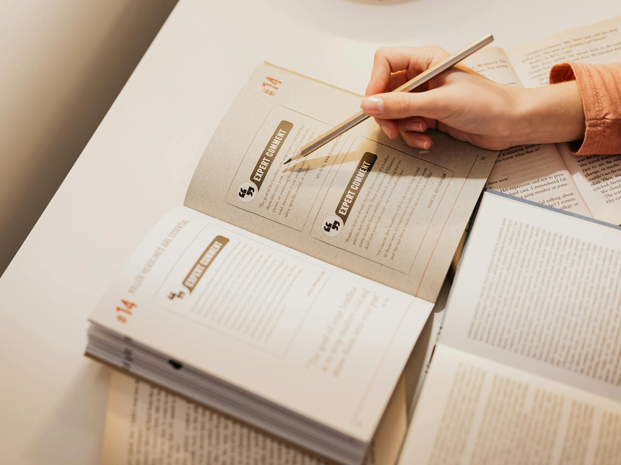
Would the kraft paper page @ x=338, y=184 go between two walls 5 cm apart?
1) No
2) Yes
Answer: 1) No
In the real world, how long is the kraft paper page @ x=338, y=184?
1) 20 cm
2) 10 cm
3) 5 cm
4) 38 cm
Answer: 1) 20 cm
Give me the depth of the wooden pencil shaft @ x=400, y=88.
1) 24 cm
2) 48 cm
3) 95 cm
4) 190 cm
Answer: 2) 48 cm
